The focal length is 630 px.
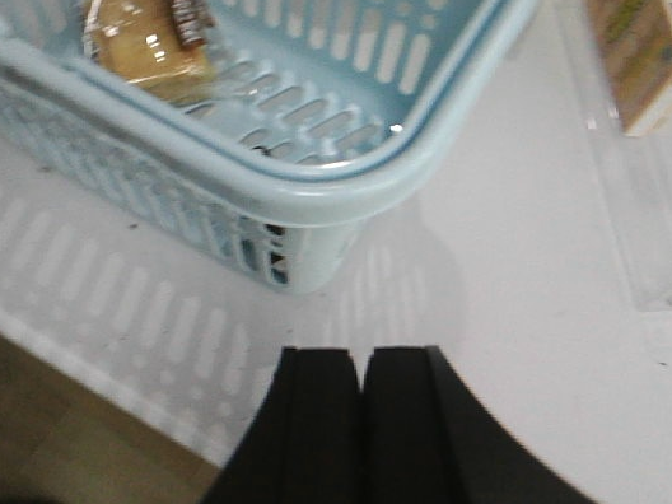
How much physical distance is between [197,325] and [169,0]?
0.211 metres

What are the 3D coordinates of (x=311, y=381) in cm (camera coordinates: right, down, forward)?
(-0.4, 2.1, 10.4)

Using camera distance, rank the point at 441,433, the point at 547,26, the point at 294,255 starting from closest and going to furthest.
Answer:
the point at 441,433 → the point at 294,255 → the point at 547,26

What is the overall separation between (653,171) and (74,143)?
15.86 inches

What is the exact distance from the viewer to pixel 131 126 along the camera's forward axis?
230mm

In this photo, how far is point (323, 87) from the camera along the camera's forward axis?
0.467 m

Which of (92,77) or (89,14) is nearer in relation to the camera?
(92,77)

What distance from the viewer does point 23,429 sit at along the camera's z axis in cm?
108.0

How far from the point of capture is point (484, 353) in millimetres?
399

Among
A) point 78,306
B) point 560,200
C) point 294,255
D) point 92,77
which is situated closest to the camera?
point 92,77

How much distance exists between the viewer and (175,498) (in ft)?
3.453

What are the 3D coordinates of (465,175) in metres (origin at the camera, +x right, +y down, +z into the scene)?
(0.095, -0.056, 0.454)

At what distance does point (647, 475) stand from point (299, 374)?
347 millimetres

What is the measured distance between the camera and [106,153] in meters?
0.326

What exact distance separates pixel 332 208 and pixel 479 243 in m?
0.229

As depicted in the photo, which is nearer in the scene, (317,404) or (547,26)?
(317,404)

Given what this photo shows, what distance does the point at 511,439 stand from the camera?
0.084m

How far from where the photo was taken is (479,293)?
41.6cm

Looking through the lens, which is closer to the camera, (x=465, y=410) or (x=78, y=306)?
(x=465, y=410)

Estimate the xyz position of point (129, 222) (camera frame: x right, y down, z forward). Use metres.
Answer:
(-0.136, -0.020, 0.416)

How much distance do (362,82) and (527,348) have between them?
0.721 feet

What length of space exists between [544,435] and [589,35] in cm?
33.5

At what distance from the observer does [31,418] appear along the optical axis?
1087mm
